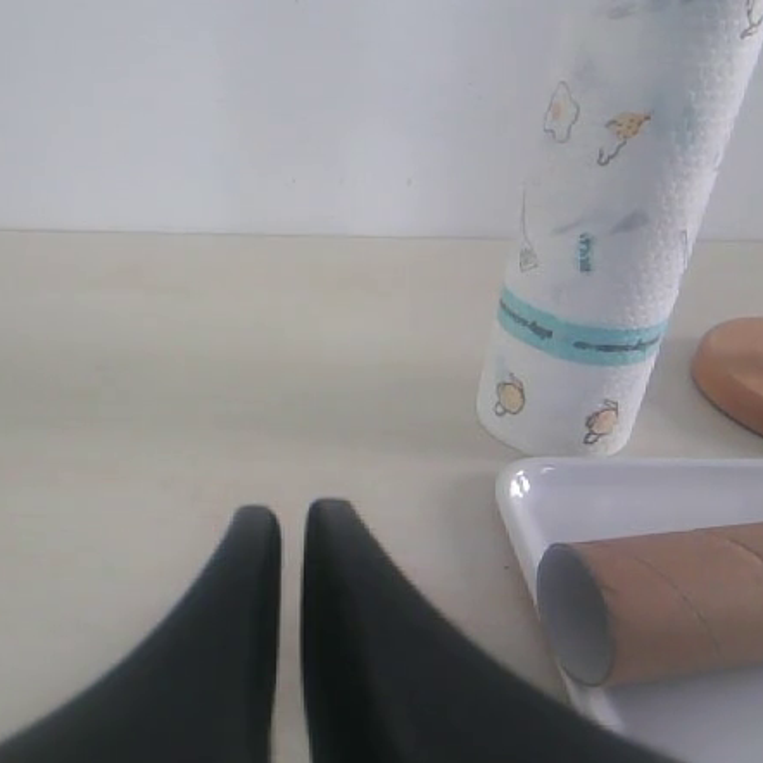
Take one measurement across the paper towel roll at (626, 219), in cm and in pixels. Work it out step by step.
Physical span ≈ 7.9 cm
Endpoints: (524, 185), (694, 242)
Span in the image = √((694 - 524)² + (242 - 185)²) = 179 px
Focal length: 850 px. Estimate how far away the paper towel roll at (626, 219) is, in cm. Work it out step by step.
Depth = focal length · physical span / span in the image = 850 · 7.9 / 179 = 37.5 cm
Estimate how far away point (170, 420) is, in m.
0.449
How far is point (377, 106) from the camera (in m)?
0.624
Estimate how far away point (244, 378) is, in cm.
48.8
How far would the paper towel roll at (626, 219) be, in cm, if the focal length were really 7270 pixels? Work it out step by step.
Depth = focal length · physical span / span in the image = 7270 · 7.9 / 179 = 320.9 cm
